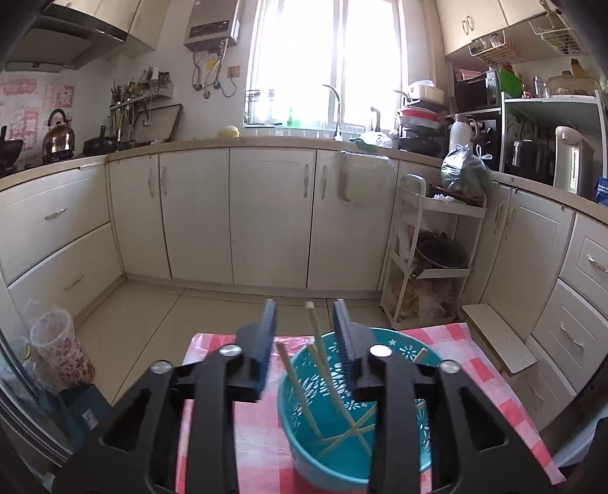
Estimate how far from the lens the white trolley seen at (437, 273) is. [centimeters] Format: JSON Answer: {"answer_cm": 84.0}
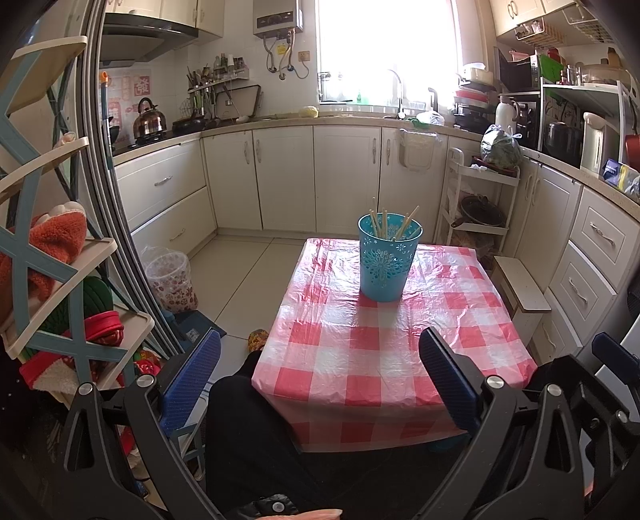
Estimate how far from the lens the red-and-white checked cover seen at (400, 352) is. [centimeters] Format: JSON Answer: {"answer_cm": 40.1}
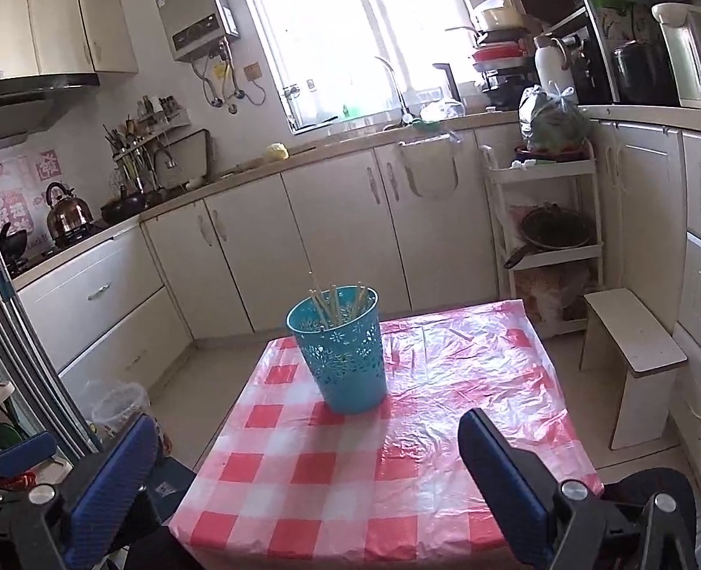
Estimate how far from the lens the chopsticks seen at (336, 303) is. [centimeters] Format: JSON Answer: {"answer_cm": 57.2}
